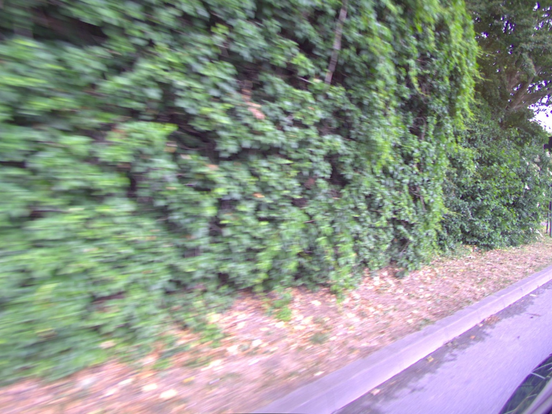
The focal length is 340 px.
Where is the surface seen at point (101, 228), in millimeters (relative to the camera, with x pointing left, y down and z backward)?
(1193, 142, -2305)

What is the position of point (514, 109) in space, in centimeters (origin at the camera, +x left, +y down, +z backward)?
(-840, -330, -1229)

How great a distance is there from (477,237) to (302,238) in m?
7.32

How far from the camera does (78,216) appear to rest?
2.24 m

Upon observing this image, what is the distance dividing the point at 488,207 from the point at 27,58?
9.74 m

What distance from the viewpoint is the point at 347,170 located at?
402cm

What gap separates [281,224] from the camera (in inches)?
138

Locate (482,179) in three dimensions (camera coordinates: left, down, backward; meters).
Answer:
(-5.32, -0.68, -8.98)

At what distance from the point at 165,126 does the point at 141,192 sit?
510mm

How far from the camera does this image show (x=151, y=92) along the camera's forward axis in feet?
7.98

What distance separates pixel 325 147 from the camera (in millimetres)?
3595

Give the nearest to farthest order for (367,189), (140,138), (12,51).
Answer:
(12,51), (140,138), (367,189)

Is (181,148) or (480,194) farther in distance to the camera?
(480,194)

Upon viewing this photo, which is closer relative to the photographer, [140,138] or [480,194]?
[140,138]

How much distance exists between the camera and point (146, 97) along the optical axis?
239 centimetres

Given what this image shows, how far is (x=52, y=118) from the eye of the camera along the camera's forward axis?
7.09ft

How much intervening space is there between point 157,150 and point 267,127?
116cm

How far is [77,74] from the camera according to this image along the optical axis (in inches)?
79.6

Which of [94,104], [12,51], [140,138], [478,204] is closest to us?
[12,51]

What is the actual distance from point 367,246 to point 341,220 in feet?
3.80

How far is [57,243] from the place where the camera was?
7.08 feet

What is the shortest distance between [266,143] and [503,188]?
28.2 ft

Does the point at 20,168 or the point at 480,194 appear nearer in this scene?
the point at 20,168
